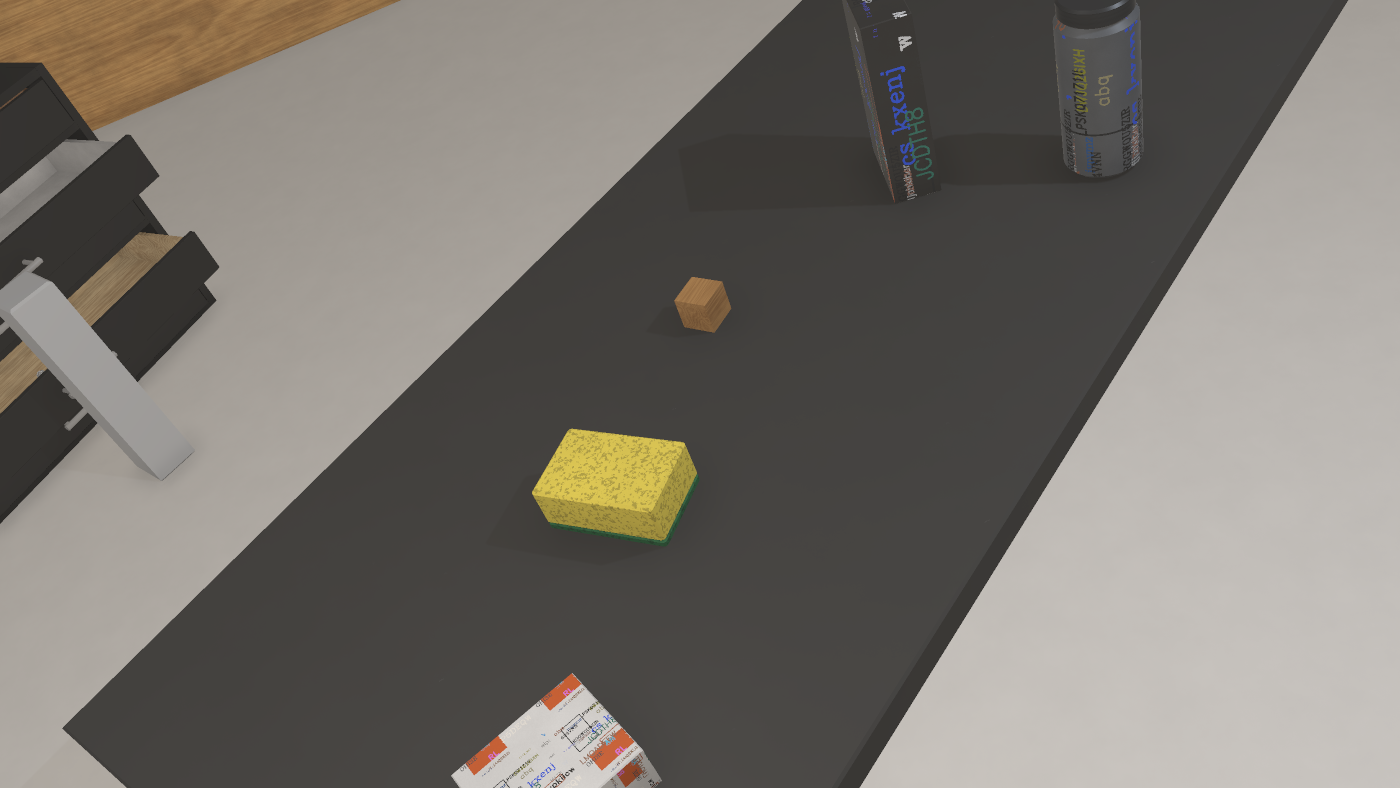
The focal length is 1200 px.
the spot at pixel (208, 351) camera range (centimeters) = 227.8
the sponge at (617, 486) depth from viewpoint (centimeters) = 81.2
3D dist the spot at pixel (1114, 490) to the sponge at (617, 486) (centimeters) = 89.0
